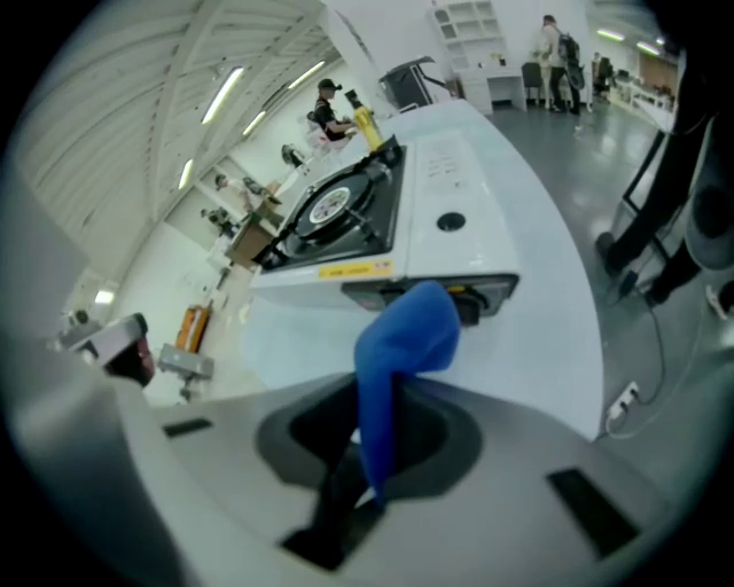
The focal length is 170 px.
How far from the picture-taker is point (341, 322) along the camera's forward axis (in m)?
0.224

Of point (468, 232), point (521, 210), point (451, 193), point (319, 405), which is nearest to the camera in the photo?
point (319, 405)

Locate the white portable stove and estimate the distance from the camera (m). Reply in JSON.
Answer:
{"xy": [384, 217], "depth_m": 0.156}

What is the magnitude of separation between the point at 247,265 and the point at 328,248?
3.638 metres

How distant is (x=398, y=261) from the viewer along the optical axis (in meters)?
0.126

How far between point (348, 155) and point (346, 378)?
77.3 centimetres

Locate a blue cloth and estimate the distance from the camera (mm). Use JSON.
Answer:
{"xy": [404, 334], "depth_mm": 95}

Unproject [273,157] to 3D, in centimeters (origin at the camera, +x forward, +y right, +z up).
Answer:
(483.6, -361.7, 471.2)

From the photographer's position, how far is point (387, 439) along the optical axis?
8.2 centimetres

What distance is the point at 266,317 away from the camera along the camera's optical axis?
314 millimetres

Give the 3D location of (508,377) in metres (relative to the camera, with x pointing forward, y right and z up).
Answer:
(0.115, 0.116, -0.078)

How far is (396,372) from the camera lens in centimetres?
9.0

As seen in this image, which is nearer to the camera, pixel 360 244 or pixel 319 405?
pixel 319 405

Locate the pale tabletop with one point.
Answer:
(549,321)

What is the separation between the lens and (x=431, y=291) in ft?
0.337

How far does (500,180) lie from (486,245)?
22.1cm

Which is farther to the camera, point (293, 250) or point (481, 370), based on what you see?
point (293, 250)

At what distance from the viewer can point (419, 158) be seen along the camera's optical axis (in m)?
0.178

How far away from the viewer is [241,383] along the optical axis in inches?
72.94

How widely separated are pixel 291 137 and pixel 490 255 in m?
7.130
